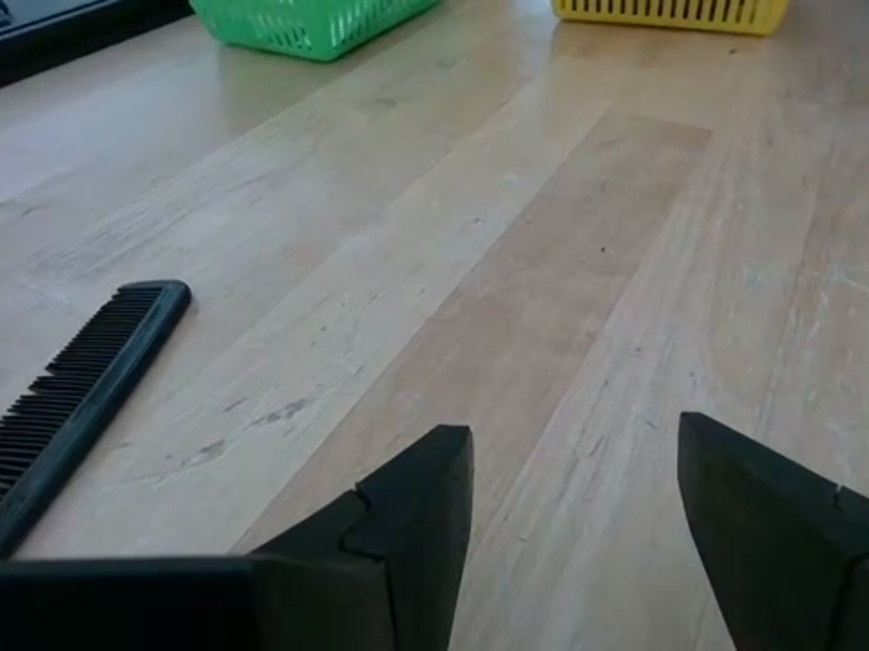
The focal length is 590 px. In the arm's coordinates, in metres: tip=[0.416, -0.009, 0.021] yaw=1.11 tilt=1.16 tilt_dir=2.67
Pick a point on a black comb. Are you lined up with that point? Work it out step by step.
Black comb: at (67, 407)
Going straight down, the gripper lands at: (561, 513)
Error right in the picture ≈ -0.126 m
Error up in the picture ≈ 0.029 m
Picture right, in the arm's axes = (cos(yaw), sin(yaw)) = (cos(1.11), sin(1.11)) = (0.445, 0.896)
Picture up, in the arm's axes = (-sin(yaw), cos(yaw)) = (-0.896, 0.445)
Move = error right × picture right + error up × picture up = -0.126 × (0.445, 0.896) + 0.029 × (-0.896, 0.445) = (-0.082, -0.100) m
New position = tip + move = (0.416, -0.009) + (-0.082, -0.100) = (0.334, -0.109) m
Distance to move = √((-0.082)² + (-0.100)²) = 0.129 m
Lined up (within 0.02 m)? 0.129 ≥ 0.02, so no
